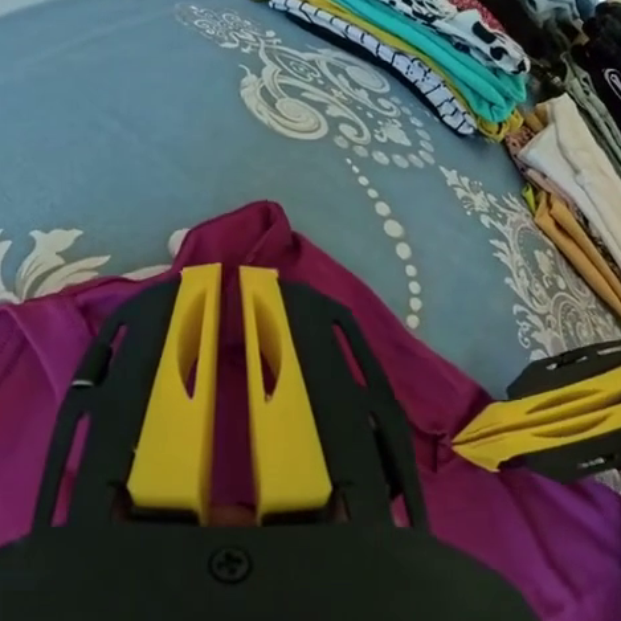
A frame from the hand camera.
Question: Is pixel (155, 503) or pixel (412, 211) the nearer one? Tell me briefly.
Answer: Of pixel (155, 503) and pixel (412, 211), the camera is closer to pixel (155, 503).

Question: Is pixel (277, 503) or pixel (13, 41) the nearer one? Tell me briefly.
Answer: Of pixel (277, 503) and pixel (13, 41), the camera is closer to pixel (277, 503).

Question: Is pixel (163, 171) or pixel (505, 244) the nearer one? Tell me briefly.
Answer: Of pixel (163, 171) and pixel (505, 244), the camera is closer to pixel (163, 171).

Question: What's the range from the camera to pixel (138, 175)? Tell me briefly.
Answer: The distance between the lens and pixel (138, 175) is 22.6 centimeters.

